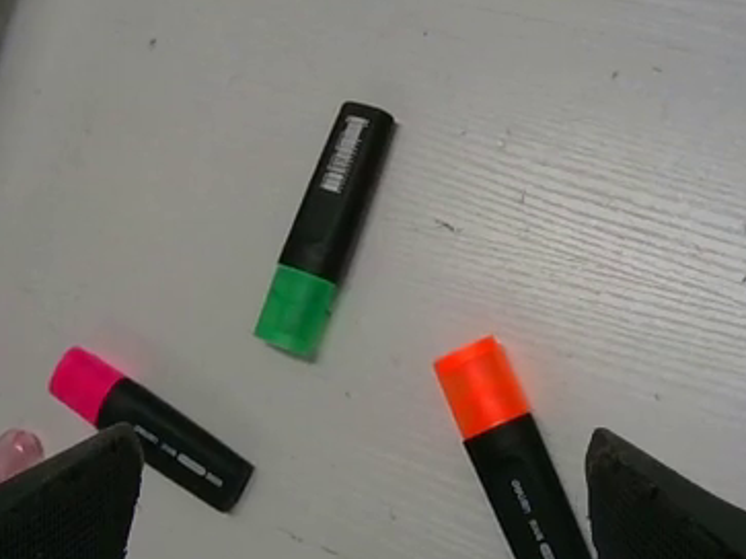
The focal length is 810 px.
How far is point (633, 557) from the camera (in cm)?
12.0
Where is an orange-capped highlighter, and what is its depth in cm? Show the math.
Location: (479, 383)
Opposite edges: (487, 497), (554, 470)
Span in pixels = √((554 - 487)² + (497 - 470)²) = 72 px
True span ≈ 2.6 cm
Depth = focal length · true span / span in pixels = 810 · 2.6 / 72 = 29.2 cm
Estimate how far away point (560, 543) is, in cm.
28.0
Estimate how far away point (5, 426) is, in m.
0.390
